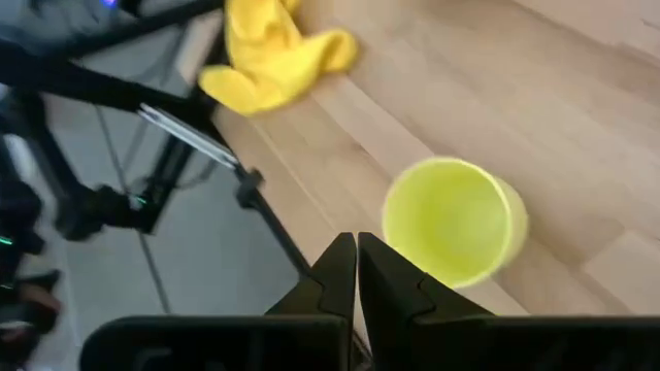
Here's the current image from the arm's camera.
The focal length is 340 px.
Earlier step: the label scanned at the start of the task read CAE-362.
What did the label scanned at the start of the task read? CAE-362
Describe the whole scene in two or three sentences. A yellow-green cup sits on a light wooden surface, with a crumpled yellow cloth near its edge. Black gripper parts show at the bottom of the view. On the left, beyond the edge of the surface, there is a grey floor with blurry dark equipment and a cable.
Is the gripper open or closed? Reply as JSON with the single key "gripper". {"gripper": "closed"}
In the actual world, the surface at (94, 311) is how far from the crumpled yellow cloth at (273, 52) in cm? 314.3
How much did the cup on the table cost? The photo can't show what the cup cost, so I can't tell.
